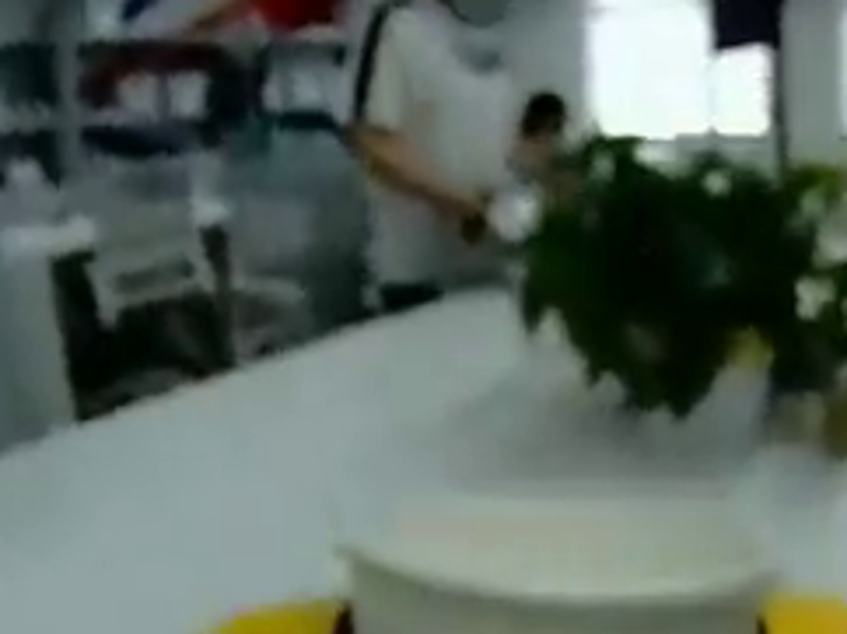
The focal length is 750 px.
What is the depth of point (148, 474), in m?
0.674
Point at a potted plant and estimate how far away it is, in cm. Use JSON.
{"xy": [687, 271], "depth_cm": 59.4}
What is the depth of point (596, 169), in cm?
71.8
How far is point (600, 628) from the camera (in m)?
0.078
